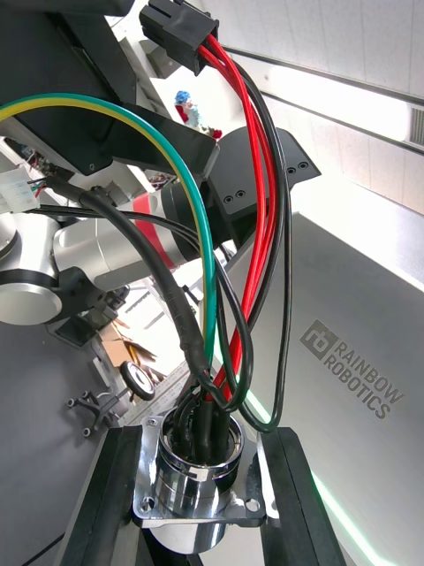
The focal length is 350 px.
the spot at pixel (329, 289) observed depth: 20 centimetres.
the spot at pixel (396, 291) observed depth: 17 centimetres.
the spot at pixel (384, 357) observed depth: 17 centimetres.
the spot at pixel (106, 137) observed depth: 19 centimetres.
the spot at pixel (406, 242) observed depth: 20 centimetres.
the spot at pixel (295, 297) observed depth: 21 centimetres.
